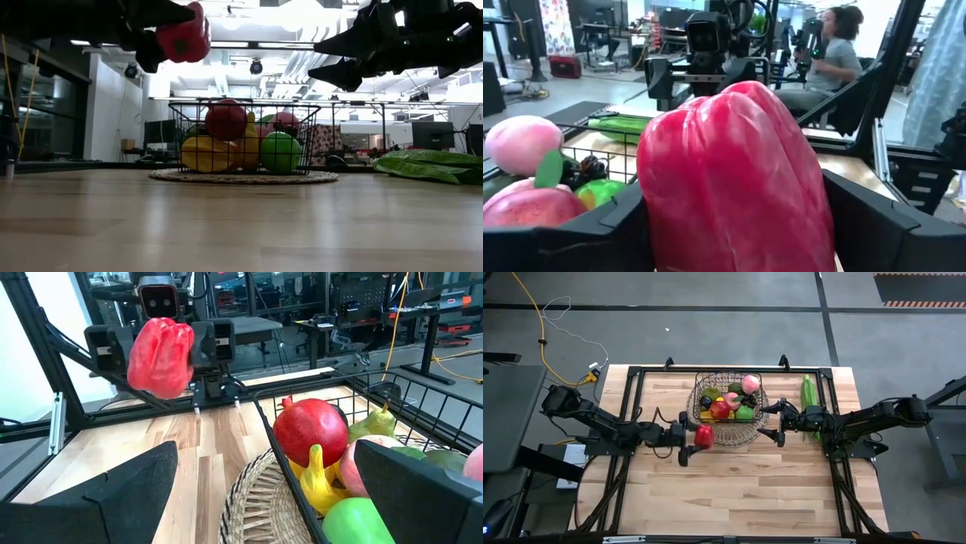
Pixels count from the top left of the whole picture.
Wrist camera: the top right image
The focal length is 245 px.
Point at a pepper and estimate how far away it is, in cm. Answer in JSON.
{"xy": [660, 204], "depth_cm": 7.6}
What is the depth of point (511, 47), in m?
3.42
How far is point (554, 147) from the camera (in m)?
0.31
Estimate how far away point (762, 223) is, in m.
0.07
